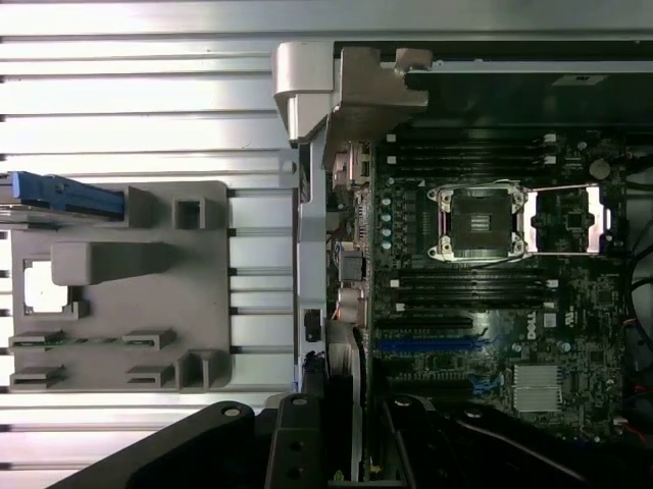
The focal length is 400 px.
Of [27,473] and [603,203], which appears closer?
[603,203]

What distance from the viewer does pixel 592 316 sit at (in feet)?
1.26

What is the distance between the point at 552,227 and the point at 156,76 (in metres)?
0.42

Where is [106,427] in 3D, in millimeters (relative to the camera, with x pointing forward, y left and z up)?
(412, 227, -185)

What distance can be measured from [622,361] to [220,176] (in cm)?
43.5

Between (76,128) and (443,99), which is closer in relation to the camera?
(443,99)

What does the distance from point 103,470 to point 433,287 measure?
13.53 inches

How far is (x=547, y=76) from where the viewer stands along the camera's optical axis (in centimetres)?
24.9

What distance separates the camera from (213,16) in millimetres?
403

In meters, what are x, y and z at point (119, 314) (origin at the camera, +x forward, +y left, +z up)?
(0.404, 0.208, -0.066)

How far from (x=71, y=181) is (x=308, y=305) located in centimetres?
20.6

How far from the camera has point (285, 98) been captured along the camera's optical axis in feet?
0.81

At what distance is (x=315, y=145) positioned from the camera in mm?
253

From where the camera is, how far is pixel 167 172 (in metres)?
0.41

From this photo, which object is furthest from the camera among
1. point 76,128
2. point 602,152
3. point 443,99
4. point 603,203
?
point 76,128

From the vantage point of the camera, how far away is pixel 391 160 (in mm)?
369

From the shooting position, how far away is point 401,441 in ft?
0.28

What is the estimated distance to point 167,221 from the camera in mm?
403

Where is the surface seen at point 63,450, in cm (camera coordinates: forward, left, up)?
(41.4, 27.3, -21.1)

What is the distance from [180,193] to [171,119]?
7.6cm

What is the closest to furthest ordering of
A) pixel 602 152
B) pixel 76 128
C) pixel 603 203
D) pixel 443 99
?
pixel 443 99 → pixel 603 203 → pixel 602 152 → pixel 76 128

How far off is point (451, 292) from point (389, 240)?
78 mm

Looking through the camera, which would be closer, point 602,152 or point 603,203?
point 603,203
